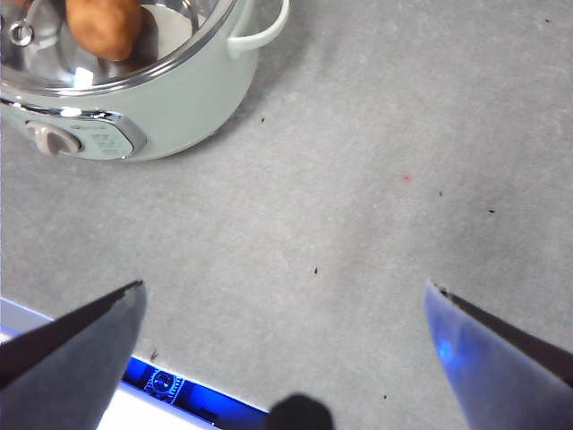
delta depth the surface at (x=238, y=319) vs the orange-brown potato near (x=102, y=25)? 0.053 m.
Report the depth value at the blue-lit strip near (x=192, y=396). 0.053 m.
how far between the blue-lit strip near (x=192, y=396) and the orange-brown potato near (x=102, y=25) 0.348 m.
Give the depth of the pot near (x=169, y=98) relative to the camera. 0.308 m.
